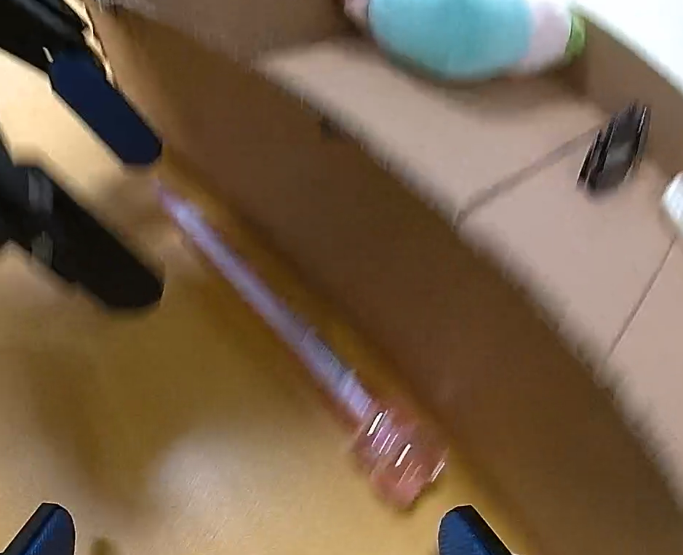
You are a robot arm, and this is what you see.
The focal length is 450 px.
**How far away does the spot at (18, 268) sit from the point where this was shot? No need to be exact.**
5 in

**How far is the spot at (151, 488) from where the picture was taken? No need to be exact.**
4 in

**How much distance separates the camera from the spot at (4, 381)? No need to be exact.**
4 in

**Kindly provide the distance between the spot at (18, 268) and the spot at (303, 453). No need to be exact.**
5 in

